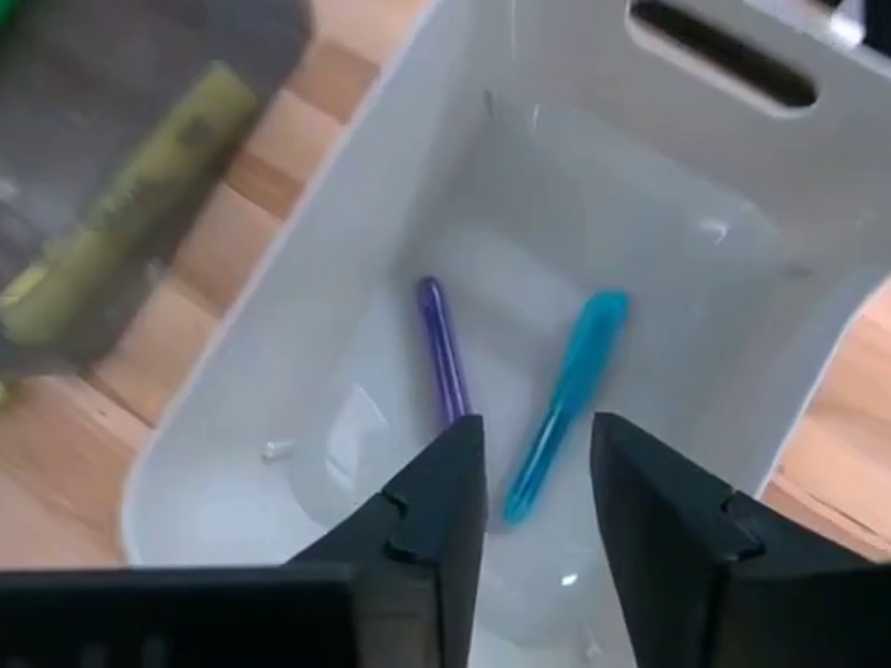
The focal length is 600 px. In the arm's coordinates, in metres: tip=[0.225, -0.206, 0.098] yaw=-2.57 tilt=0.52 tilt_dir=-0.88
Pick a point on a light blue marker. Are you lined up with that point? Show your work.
Light blue marker: at (567, 401)
Where the gripper would land: (537, 432)
Offset right in the image ≈ 0.010 m
Offset up in the image ≈ 0.010 m
Image right, in the arm's axes = (cos(yaw), sin(yaw)) = (cos(-2.57), sin(-2.57)) = (-0.841, -0.541)
Image up, in the arm's axes = (-sin(yaw), cos(yaw)) = (0.541, -0.841)
Move = offset right × image right + offset up × image up = 0.010 × (-0.841, -0.541) + 0.010 × (0.541, -0.841) = (-0.003, -0.014) m
Target = tip + move = (0.225, -0.206) + (-0.003, -0.014) = (0.222, -0.220) m
Distance to move = √((-0.003)² + (-0.014)²) = 0.014 m
Lined up (within 0.02 m)? 0.014 < 0.02, so yes
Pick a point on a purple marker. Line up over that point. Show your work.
Purple marker: at (437, 353)
Where the gripper would land: (537, 432)
Offset right in the image ≈ -0.035 m
Offset up in the image ≈ 0.027 m
Image right, in the arm's axes = (cos(yaw), sin(yaw)) = (cos(-2.57), sin(-2.57)) = (-0.841, -0.541)
Image up, in the arm's axes = (-sin(yaw), cos(yaw)) = (0.541, -0.841)
Move = offset right × image right + offset up × image up = -0.035 × (-0.841, -0.541) + 0.027 × (0.541, -0.841) = (0.044, -0.004) m
Target = tip + move = (0.225, -0.206) + (0.044, -0.004) = (0.269, -0.210) m
Distance to move = √(0.044² + (-0.004)²) = 0.044 m
Already lined up (within 0.02 m)? 0.044 ≥ 0.02, so no
